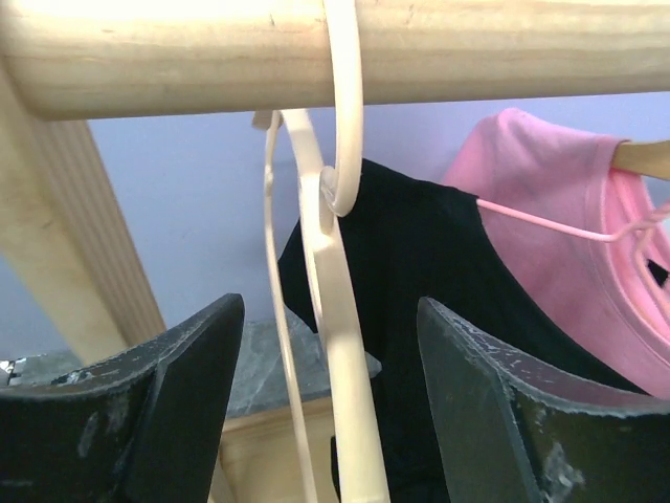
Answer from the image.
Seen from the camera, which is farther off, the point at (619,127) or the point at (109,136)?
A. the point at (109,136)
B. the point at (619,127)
B

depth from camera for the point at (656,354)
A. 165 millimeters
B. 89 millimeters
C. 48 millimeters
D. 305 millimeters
D

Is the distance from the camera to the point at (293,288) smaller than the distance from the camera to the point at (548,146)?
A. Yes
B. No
B

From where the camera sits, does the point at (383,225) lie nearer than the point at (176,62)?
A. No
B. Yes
A

